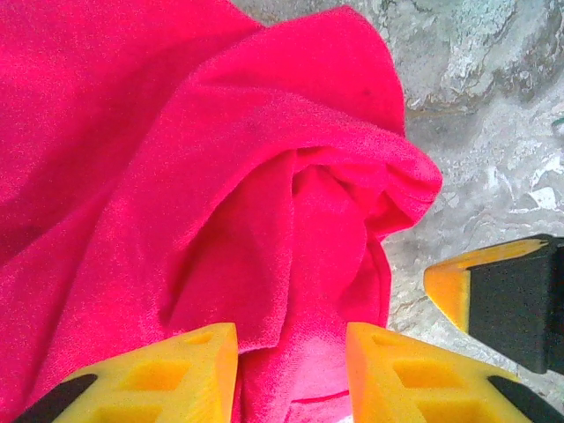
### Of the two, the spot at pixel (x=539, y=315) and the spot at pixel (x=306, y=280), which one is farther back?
the spot at pixel (x=539, y=315)

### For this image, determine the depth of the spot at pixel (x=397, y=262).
approximately 237 millimetres

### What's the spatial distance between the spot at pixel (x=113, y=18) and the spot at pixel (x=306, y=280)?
approximately 135 millimetres

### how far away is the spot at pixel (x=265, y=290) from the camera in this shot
approximately 119 millimetres

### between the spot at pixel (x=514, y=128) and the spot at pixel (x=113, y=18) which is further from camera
the spot at pixel (x=514, y=128)

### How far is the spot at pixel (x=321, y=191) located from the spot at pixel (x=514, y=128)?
approximately 220 millimetres

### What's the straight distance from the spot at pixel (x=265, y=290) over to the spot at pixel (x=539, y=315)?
approximately 130 millimetres

